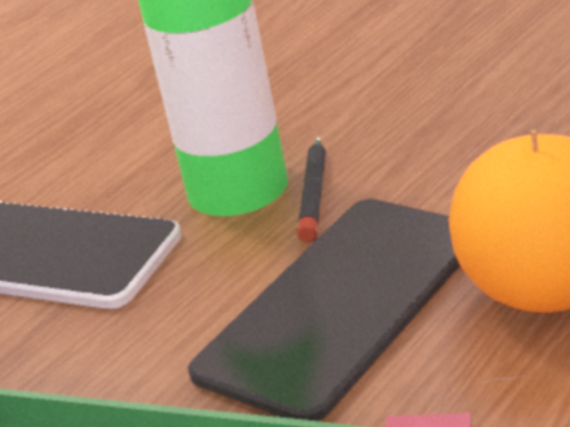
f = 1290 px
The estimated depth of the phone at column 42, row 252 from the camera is 713 millimetres.
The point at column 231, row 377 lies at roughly 595 millimetres from the camera.
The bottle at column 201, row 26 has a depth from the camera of 664 millimetres.
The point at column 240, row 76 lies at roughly 686 millimetres from the camera.
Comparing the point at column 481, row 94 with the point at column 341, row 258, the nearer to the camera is the point at column 341, row 258.
